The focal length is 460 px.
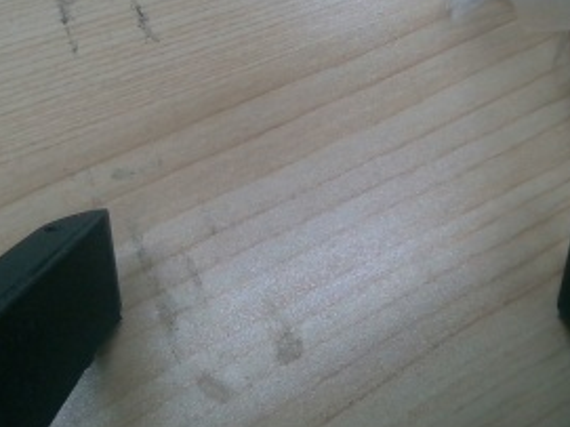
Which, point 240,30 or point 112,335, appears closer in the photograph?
point 112,335

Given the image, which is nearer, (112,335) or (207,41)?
(112,335)

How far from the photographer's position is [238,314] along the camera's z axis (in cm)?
12.3

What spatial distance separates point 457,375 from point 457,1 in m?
0.13

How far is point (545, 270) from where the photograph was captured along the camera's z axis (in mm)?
131

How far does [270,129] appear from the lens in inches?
5.64

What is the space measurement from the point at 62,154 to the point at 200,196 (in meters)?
0.04

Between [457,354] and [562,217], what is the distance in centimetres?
5.5

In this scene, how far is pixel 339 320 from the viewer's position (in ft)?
0.41

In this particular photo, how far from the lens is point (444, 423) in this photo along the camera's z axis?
11.6 cm

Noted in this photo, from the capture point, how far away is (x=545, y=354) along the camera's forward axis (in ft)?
0.40

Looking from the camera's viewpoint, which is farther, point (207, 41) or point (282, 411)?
point (207, 41)

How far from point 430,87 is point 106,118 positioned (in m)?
0.11

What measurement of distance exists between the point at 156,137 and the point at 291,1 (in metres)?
0.07

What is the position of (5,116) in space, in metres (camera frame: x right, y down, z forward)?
(-0.087, -0.030, 0.141)

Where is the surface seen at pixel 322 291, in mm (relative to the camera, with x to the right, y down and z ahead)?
(10, 21, 126)

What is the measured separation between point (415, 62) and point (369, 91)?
0.070ft

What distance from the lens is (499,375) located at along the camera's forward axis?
120mm

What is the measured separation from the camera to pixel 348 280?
127 mm

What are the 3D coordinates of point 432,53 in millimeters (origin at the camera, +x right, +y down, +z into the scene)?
(51, -56, 156)

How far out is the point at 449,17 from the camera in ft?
0.53
